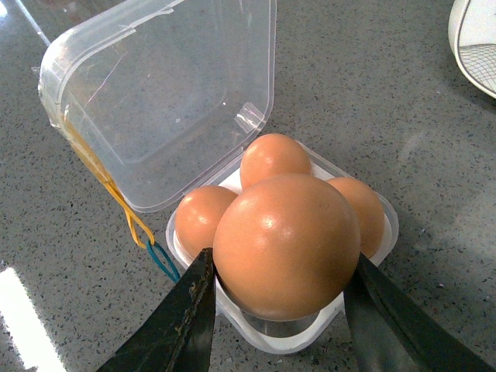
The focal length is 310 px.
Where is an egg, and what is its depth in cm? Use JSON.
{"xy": [287, 242], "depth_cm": 7.9}
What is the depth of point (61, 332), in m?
0.182
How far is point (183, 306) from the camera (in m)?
0.071
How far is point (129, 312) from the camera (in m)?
0.182
